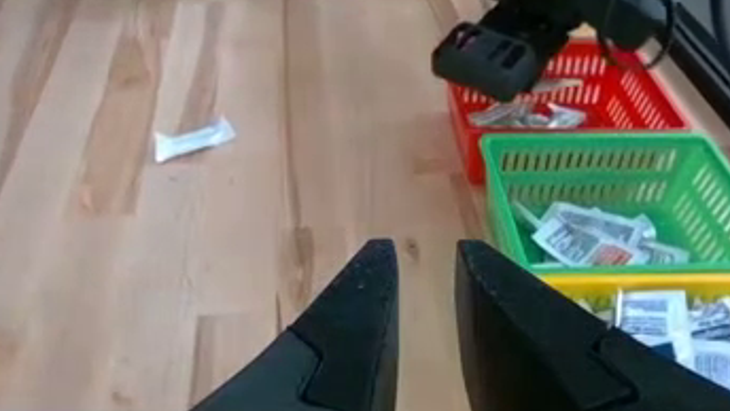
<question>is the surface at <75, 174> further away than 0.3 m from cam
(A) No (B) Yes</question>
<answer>(B) Yes</answer>
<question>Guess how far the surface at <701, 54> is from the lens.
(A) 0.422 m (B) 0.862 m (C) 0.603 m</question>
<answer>(C) 0.603 m</answer>
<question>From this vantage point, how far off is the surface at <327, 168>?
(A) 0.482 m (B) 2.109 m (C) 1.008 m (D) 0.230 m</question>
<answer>(A) 0.482 m</answer>
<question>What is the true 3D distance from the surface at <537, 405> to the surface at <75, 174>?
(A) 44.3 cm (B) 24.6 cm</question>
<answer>(A) 44.3 cm</answer>
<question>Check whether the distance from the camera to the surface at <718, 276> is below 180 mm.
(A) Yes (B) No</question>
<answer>(B) No</answer>
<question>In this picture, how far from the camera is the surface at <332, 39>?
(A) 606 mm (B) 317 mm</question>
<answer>(A) 606 mm</answer>
